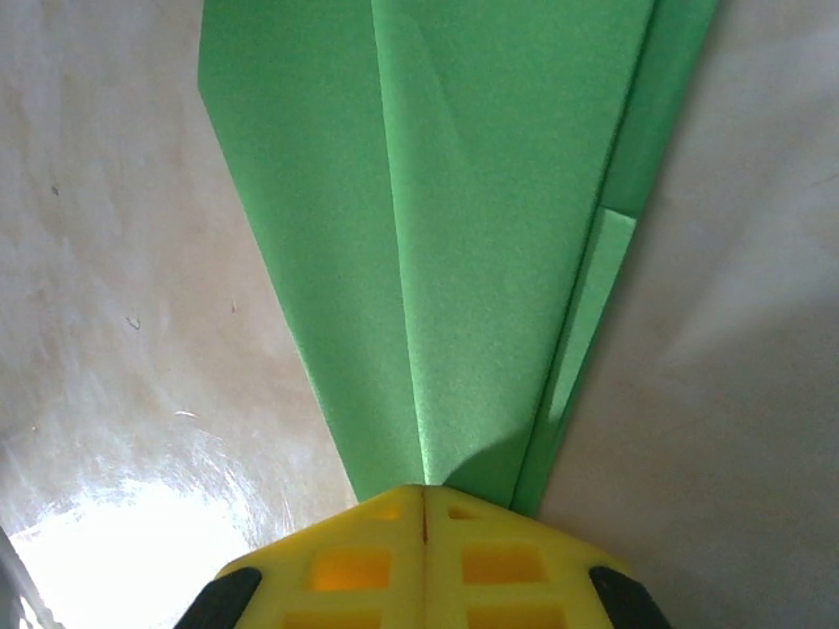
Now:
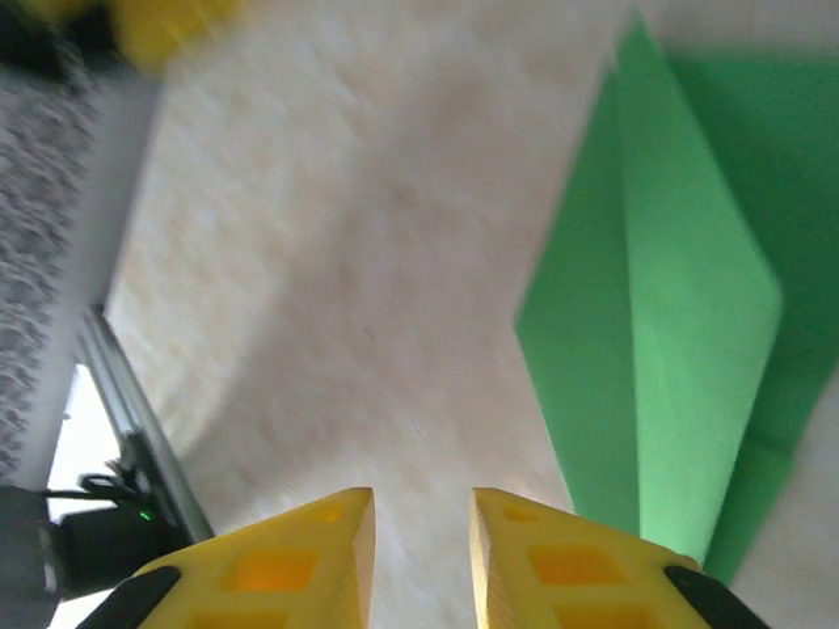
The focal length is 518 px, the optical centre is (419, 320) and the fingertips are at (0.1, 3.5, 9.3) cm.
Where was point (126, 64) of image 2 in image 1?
out of view
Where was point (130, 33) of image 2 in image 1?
out of view
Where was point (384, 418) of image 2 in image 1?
[95, 314]
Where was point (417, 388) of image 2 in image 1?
[118, 257]
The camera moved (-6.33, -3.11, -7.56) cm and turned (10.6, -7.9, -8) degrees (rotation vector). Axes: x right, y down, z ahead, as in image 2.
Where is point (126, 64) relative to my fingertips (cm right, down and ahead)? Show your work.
Same point in image 1: out of view, so can't triangulate
Estimated depth ≈ 15.8 cm
Right of the camera ≈ -9.1 cm
Down from the camera ≈ -7.9 cm
From the fingertips = (right, down, depth) − fingertips = (-9.1, -7.9, 15.8) − (0.1, 3.5, 9.3) = (-9.2, -11.4, 6.5) cm
Between the fingers? no
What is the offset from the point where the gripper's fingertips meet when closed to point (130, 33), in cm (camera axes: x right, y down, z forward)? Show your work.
Same point in image 1: out of view, so can't triangulate
Estimated depth ≈ 15.5 cm
Right of the camera ≈ -8.8 cm
Down from the camera ≈ -8.7 cm
From the fingertips = (right, down, depth) − fingertips = (-8.8, -8.7, 15.5) − (0.1, 3.5, 9.3) = (-8.9, -12.2, 6.2) cm
Between the fingers? no
